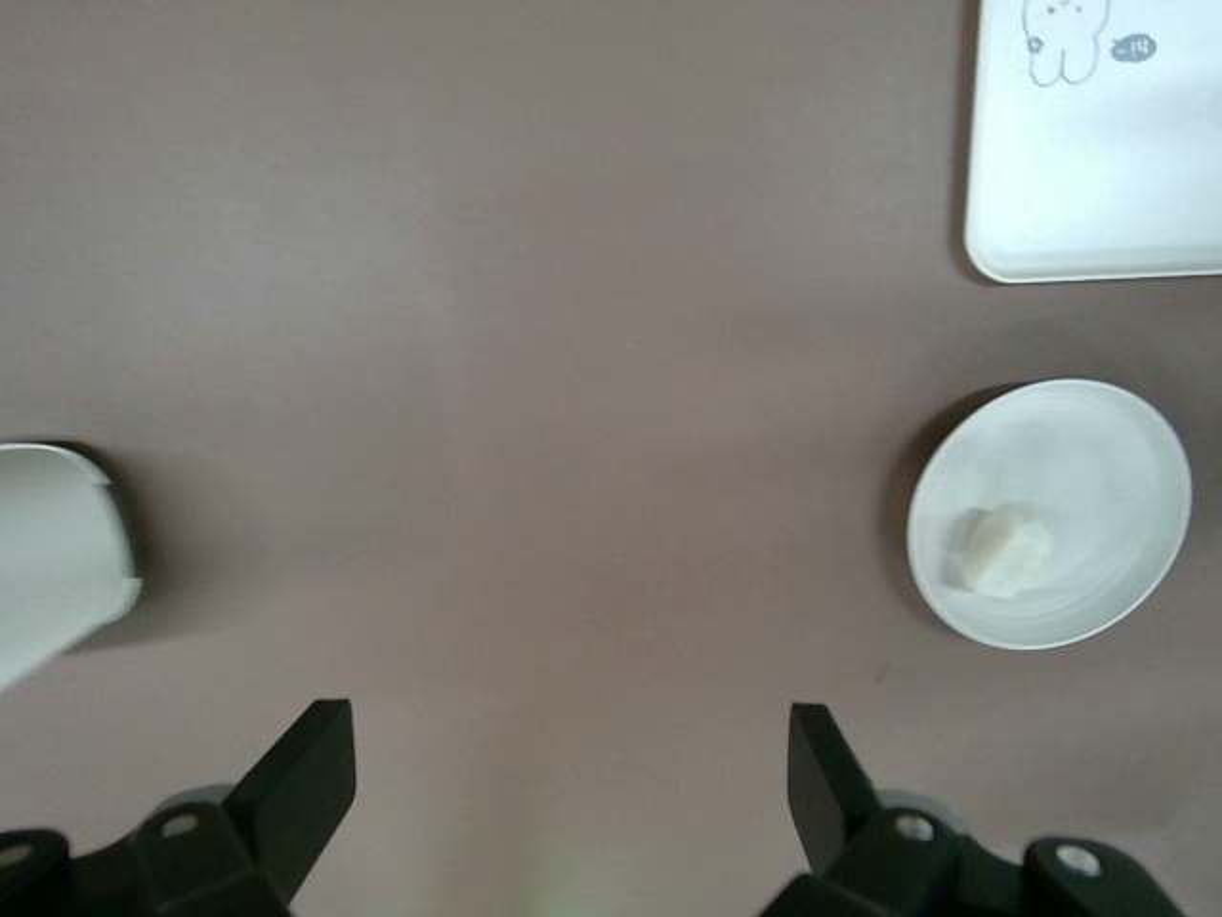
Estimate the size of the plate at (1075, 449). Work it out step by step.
True size ≈ 20.1 cm
Edges: (944, 619), (1154, 409)
Size in pixels = √((1154 − 944)² + (619 − 409)²) = 297 px
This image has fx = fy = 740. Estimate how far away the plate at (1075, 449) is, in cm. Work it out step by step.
Depth = focal length × true size ÷ size in pixels = 740 × 20.1 ÷ 297 = 50.1 cm
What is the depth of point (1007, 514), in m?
0.527
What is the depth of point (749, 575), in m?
0.542
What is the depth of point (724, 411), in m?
0.511
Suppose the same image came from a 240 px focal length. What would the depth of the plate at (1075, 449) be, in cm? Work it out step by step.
Depth = focal length × true size ÷ size in pixels = 240 × 20.1 ÷ 297 = 16.2 cm
